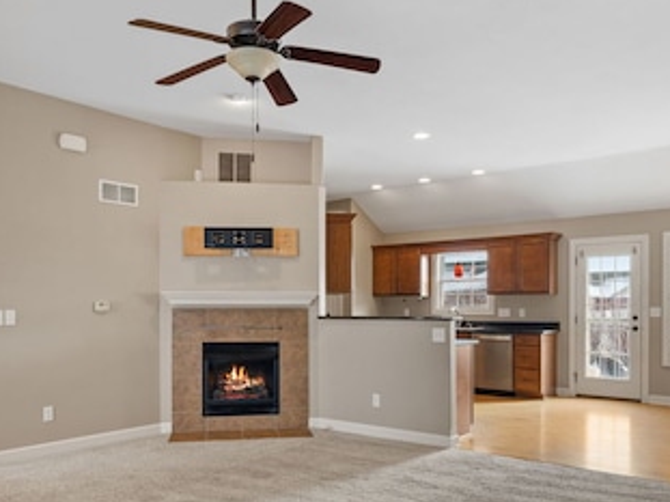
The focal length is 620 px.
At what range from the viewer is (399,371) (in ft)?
19.0

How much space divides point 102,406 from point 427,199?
567 centimetres

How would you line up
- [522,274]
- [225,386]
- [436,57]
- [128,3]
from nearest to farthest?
[128,3] → [436,57] → [225,386] → [522,274]

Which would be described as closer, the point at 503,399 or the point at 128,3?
the point at 128,3

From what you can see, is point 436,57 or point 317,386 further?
point 317,386

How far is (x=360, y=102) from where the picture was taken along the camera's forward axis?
18.1 ft

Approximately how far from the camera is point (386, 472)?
4.54 metres

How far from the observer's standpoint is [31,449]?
499 centimetres

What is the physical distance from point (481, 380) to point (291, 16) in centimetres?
739

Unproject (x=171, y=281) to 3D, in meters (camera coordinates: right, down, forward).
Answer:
(-1.61, 0.32, 6.06)

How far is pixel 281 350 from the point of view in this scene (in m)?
6.26

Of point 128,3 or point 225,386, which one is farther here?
point 225,386

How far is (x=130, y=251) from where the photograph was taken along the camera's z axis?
5.89 meters

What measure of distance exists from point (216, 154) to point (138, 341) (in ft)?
6.96

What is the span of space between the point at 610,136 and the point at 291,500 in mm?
4989

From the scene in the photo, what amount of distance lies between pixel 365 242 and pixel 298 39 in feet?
20.5

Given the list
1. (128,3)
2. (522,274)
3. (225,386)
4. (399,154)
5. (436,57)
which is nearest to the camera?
(128,3)

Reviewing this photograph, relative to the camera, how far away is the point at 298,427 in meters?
6.17

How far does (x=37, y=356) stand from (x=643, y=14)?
5.08 m

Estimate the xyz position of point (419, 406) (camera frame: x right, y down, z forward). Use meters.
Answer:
(0.78, 1.46, 5.64)

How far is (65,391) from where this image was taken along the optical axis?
5288 millimetres

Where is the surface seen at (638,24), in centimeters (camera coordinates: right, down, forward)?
(189, -139, 401)

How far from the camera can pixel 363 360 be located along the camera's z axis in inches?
238
